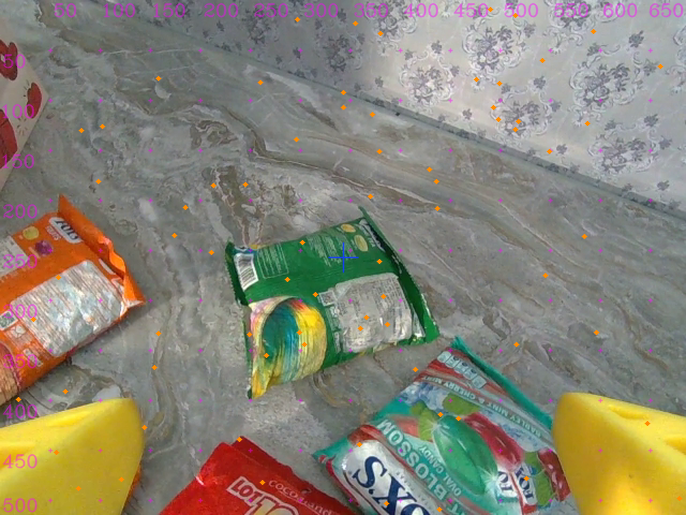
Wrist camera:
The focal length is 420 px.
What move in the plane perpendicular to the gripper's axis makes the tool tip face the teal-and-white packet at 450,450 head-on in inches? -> 2.7 in to the right and 6.3 in down.
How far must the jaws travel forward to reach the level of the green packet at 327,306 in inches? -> 8.0 in.
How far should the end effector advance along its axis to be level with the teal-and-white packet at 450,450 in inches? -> 4.9 in.
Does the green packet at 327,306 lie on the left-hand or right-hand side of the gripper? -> Left.
